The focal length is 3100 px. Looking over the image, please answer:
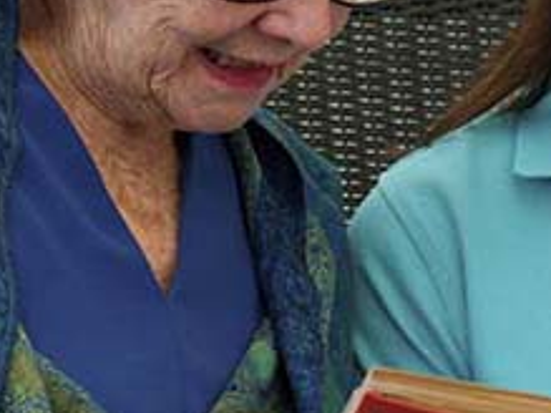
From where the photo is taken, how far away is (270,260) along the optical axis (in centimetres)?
232

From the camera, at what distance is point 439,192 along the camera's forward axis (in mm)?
2516

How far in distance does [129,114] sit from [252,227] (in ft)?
0.51

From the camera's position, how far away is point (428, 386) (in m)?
1.71

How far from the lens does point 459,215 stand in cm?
250

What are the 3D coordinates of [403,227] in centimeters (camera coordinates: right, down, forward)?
(10, 2, 250)

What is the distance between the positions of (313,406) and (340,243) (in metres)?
0.17

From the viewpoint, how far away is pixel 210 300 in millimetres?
2280

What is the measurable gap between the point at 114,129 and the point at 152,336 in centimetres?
16

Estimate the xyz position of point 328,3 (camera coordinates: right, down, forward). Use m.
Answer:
(0.04, -0.14, 2.14)

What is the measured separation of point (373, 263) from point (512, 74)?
8.4 inches

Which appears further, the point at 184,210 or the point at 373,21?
the point at 373,21

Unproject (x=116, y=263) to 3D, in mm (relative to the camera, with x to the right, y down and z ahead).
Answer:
(-112, 40, 2213)

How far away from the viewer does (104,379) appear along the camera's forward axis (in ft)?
7.14

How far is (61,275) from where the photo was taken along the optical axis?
218 cm

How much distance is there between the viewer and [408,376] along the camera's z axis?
1.70m

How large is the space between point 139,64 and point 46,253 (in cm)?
15

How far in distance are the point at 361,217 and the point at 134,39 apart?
0.43 metres

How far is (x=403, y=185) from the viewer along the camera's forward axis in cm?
253
